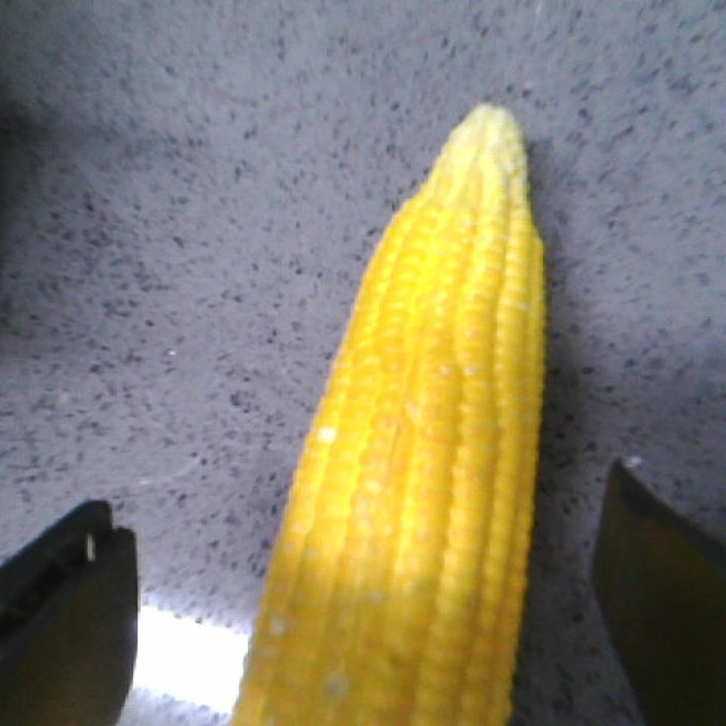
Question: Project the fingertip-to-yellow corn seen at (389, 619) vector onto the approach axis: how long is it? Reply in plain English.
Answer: Something like 7 mm.

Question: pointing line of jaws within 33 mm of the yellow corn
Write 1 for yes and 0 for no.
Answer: 1

